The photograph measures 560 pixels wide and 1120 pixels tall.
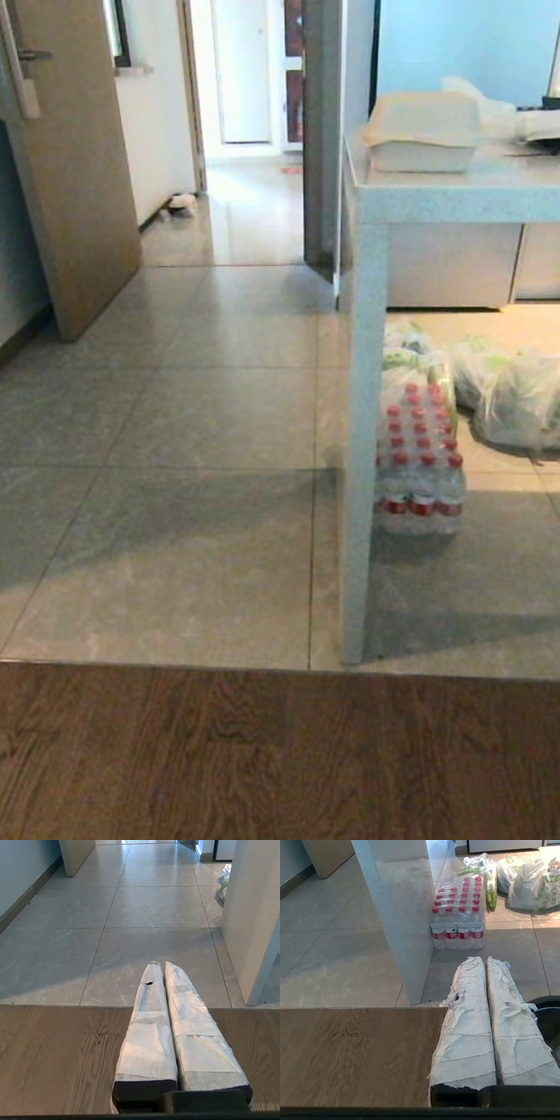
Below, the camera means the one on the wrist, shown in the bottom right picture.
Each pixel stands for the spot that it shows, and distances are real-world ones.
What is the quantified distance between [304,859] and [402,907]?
2.028m

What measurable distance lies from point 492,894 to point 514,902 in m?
0.144

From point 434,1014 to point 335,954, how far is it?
723 millimetres

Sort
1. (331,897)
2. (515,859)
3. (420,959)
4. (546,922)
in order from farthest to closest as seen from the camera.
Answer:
(331,897), (515,859), (546,922), (420,959)

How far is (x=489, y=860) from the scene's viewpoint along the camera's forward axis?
161.8 centimetres

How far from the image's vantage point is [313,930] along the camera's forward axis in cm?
168.2

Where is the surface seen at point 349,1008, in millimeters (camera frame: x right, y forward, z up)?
(-285, 1103, -118)

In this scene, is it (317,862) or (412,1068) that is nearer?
(412,1068)

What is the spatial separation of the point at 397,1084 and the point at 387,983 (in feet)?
1.599

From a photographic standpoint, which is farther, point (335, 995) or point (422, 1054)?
point (335, 995)

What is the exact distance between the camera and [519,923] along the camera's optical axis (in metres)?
1.327

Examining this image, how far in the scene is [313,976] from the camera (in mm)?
1323

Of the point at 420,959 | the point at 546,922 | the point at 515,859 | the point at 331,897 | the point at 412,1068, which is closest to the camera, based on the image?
the point at 412,1068

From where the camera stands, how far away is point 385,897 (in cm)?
73.5

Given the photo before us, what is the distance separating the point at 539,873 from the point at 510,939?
41.5 centimetres

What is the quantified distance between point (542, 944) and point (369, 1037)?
90.0 centimetres

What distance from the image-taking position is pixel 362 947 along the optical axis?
1429 mm

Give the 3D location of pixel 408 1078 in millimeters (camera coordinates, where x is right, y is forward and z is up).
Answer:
(-33, 814, -317)

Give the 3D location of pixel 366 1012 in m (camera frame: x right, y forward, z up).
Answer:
(-0.212, 1.064, -0.132)

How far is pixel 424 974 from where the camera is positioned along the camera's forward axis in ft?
3.599

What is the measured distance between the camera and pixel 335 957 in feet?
4.608

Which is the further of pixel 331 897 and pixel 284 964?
pixel 331 897

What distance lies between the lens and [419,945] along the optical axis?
3.398 feet
